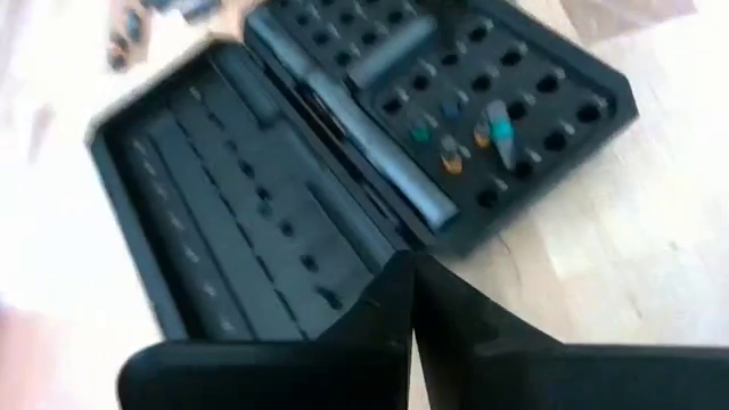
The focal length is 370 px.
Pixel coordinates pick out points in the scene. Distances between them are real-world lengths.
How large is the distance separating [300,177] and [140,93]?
11.7cm

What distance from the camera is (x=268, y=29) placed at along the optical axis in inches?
7.12

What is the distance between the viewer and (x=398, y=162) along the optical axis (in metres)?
0.139

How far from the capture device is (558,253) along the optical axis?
132 mm

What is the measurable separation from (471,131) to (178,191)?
0.134 meters

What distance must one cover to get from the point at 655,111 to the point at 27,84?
0.359m

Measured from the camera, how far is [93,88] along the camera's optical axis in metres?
0.229

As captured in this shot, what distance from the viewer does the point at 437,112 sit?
148mm

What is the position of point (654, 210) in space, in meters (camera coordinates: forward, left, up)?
(0.129, -0.102, -0.001)

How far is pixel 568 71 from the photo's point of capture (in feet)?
0.460

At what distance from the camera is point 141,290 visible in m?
0.168

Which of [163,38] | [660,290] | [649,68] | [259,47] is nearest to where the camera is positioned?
[660,290]

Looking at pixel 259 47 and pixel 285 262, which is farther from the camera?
pixel 259 47

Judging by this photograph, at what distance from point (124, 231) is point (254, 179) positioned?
0.067 meters

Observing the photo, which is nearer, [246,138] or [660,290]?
[660,290]

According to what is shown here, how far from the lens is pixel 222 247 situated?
15.6cm

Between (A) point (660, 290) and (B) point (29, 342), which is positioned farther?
(B) point (29, 342)

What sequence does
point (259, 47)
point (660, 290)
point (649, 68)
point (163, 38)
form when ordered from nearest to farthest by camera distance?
point (660, 290), point (649, 68), point (259, 47), point (163, 38)

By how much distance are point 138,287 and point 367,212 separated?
0.374 ft

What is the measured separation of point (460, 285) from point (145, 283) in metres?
0.139

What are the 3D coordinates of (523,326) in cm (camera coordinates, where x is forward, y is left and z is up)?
(6.3, -2.7, -2.0)

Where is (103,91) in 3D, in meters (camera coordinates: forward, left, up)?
(0.226, 0.164, 0.072)

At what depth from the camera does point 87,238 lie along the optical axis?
0.187 metres
